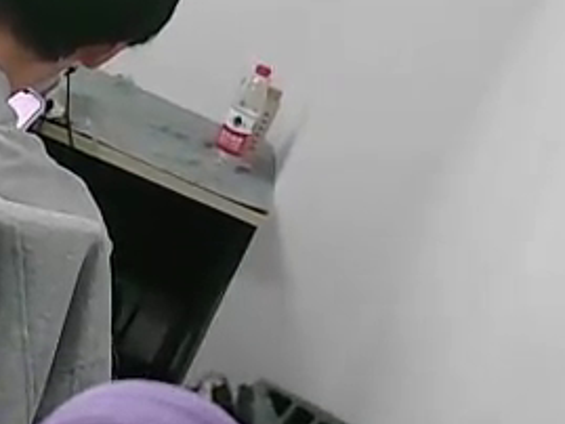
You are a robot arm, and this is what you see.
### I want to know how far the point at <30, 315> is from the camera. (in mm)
703 millimetres.

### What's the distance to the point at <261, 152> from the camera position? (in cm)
215.5 centimetres.

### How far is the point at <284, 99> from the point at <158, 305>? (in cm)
60.1 centimetres.

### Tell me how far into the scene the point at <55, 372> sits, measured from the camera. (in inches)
28.8 inches.

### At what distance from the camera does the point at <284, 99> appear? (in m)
2.261 metres.

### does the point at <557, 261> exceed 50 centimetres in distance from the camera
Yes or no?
Yes.

